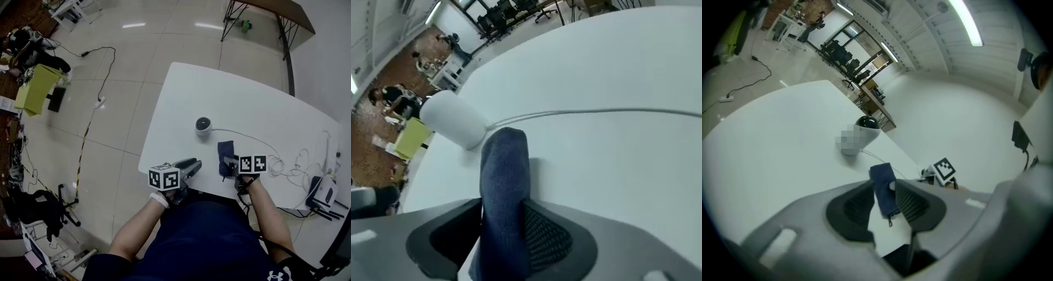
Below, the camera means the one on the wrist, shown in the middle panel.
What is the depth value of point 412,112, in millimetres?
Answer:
1548 millimetres
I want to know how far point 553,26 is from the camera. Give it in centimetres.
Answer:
207.9 centimetres
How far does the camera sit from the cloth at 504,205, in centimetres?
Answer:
8.0 centimetres
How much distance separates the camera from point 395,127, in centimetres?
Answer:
269.4 centimetres
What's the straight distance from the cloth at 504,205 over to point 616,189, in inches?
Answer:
3.3 inches
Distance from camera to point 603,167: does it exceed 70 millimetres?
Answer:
yes
